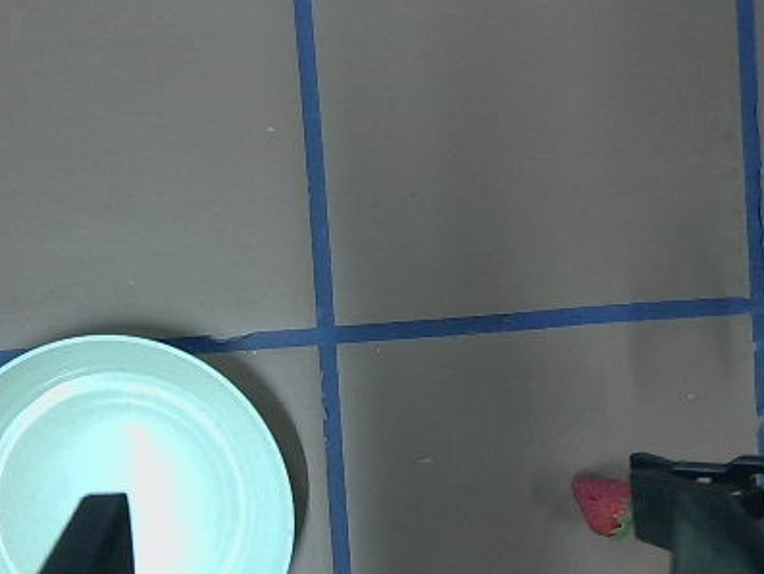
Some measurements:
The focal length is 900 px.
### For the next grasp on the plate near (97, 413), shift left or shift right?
left

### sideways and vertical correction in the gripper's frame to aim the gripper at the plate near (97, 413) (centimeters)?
left 15.0cm / down 9.5cm

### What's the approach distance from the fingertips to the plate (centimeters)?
roughly 32.0cm

